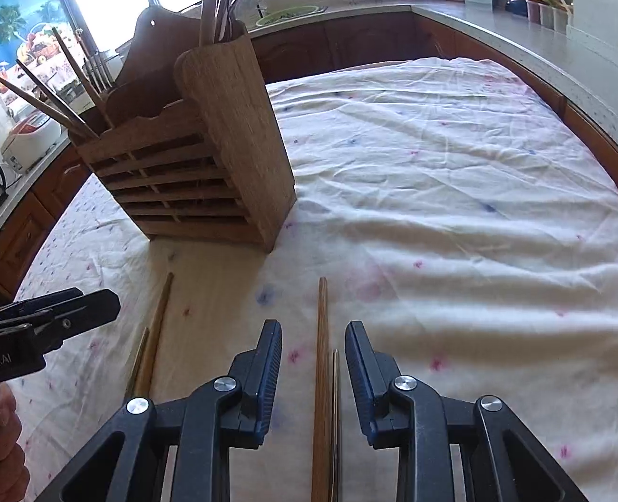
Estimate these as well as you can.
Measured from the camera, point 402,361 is 132 millimeters away.
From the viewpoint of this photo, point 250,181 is 169 millimeters away.
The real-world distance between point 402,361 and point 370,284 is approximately 49 millimeters.
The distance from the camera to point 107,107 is 131 millimeters.
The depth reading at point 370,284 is 164 millimeters.
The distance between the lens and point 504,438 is 53 millimeters.
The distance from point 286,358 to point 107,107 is 183 millimeters.
